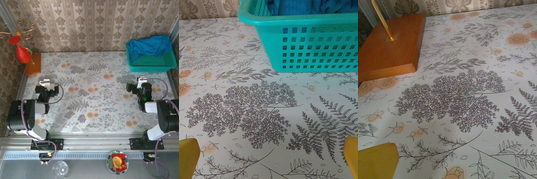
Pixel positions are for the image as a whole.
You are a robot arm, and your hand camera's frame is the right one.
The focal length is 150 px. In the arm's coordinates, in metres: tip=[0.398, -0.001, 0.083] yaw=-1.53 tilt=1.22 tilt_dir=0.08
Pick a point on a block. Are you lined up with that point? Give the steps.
Block: pixel (384, 49)
Spot straight below the gripper: (481, 178)
Gap right in the image ≈ -0.171 m
Gap up in the image ≈ 0.222 m
Image right, in the arm's axes = (cos(yaw), sin(yaw)) = (cos(-1.53), sin(-1.53)) = (0.041, -0.999)
Image up, in the arm's axes = (-sin(yaw), cos(yaw)) = (0.999, 0.041)
Move = gap right * image right + gap up * image up = -0.171 * (0.041, -0.999) + 0.222 * (0.999, 0.041) = (0.215, 0.180) m
Goal = tip + move = (0.398, -0.001) + (0.215, 0.180) = (0.613, 0.179) m
Length of the move = sqrt(0.215^2 + 0.180^2) = 0.280 m
Lined up (within 0.02 m)? 0.280 >= 0.02, so no
